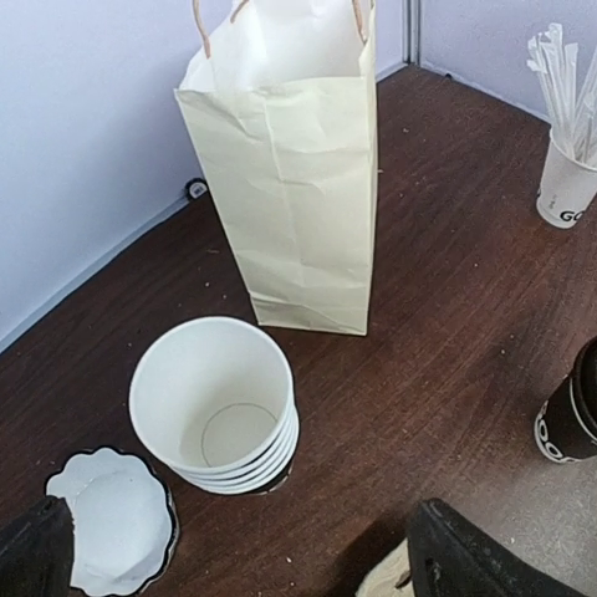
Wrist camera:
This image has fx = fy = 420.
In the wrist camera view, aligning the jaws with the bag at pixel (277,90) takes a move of 1.8 centimetres right and 11.0 centimetres up.
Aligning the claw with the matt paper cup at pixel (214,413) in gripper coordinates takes 2.1 centimetres left and 11.4 centimetres down.
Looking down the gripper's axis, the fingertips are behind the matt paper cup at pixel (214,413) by 19.0 centimetres.
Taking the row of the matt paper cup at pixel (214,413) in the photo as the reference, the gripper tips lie below it.
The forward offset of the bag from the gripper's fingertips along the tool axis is 16.4 centimetres.
